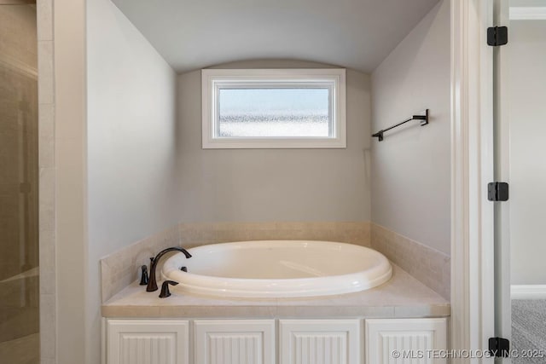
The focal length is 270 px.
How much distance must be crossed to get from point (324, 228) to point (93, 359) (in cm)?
175

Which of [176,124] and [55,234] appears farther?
[176,124]

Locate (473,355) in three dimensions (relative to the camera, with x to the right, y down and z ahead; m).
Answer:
(0.86, 0.75, 1.16)

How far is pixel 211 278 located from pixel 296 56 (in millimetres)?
1838

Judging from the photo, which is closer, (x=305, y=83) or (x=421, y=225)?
(x=421, y=225)

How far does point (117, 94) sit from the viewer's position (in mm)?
1435

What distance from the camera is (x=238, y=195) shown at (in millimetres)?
2369

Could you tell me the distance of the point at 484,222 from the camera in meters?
1.16

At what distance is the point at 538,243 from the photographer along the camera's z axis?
6.61 feet

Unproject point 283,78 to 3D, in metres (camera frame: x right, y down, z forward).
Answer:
(0.09, -0.90, 2.36)

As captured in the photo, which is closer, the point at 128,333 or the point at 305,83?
the point at 128,333

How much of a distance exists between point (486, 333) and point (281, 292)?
0.89m

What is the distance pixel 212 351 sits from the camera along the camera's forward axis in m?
1.23

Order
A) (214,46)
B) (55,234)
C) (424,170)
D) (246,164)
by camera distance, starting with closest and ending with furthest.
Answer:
1. (55,234)
2. (424,170)
3. (214,46)
4. (246,164)

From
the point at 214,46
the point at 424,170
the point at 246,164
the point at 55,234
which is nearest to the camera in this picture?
the point at 55,234

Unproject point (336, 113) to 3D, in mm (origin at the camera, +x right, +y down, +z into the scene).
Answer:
(556, -597, 2375)

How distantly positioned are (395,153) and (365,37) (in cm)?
81

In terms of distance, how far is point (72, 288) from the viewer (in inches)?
46.5

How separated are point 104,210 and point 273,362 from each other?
1.06m

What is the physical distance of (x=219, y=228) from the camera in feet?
7.77

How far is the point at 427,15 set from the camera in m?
1.50

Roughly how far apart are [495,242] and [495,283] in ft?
0.58

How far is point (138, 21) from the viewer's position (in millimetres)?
1605
